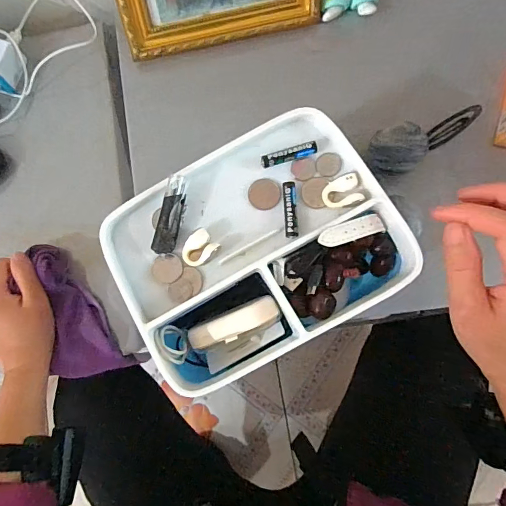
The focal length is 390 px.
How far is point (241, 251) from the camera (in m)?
0.28
